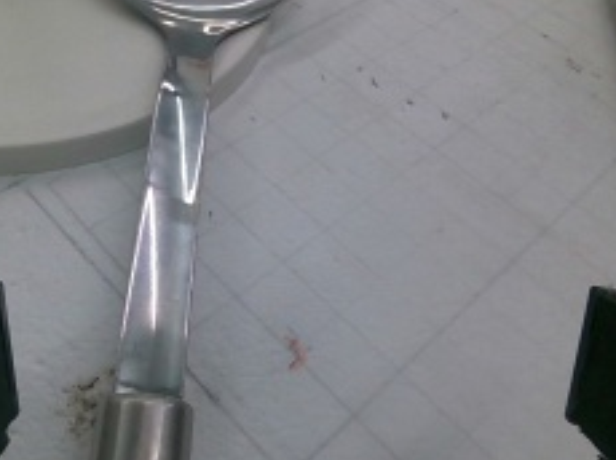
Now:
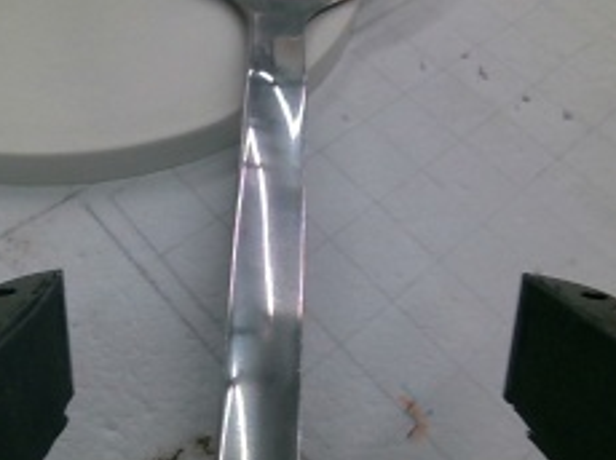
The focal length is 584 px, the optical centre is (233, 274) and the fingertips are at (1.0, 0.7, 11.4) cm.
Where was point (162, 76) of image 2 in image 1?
[92, 85]
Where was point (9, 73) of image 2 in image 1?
out of view
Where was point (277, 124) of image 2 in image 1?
[176, 139]
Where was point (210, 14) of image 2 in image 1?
[136, 34]
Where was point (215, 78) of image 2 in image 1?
[138, 87]
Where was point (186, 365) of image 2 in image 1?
[105, 314]
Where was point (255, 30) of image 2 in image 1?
[170, 49]
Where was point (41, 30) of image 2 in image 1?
out of view
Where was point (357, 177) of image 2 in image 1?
[259, 166]
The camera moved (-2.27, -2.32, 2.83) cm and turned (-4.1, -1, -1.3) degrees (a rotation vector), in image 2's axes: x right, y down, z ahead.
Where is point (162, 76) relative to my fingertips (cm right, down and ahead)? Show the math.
In image 1: (92, 85)
Lens distortion: small
Corrected for the turn = (92, 85) rotated by (4.1, 1, 1.3) degrees = (104, 35)
Shift in x = 104 - 162 = -58 px
Pixels from centre = 104 - 233 = -129 px
Depth = (focal length · move right - pixels from centre · move ahead) / shift = (584 · (-2.27) - (-129) · 2.83) / (-58) = (-1325.68 - (-365.07)) / (-58) = -960.61 / (-58) = 16.6 cm
Right of the camera = (x - centre x) · depth / focal length = (162 - 233) · 16.6 / 584 = -2.0 cm
Down from the camera = (y - centre y) · depth / focal length = (76 - 274) · 16.6 / 584 = -5.6 cm
From the fingertips = (right, down, depth) - fingertips = (-2.0, -5.6, 16.6) - (1.0, 0.7, 11.4) = (-3.0, -6.3, 5.2) cm
Would the fingertips close on that exact spot? no
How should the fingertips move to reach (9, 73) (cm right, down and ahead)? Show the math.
In image 1: out of view, so can't triangulate
Estimated depth ≈ 16.6 cm
Right of the camera = (x - centre x) · depth / focal length = (9 - 233) · 16.6 / 584 = -6.4 cm
Down from the camera = (y - centre y) · depth / focal length = (73 - 274) · 16.6 / 584 = -5.7 cm
From the fingertips = (right, down, depth) - fingertips = (-6.4, -5.7, 16.6) - (1.0, 0.7, 11.4) = (-7.4, -6.4, 5.2) cm
Would the fingertips close on that exact spot? no
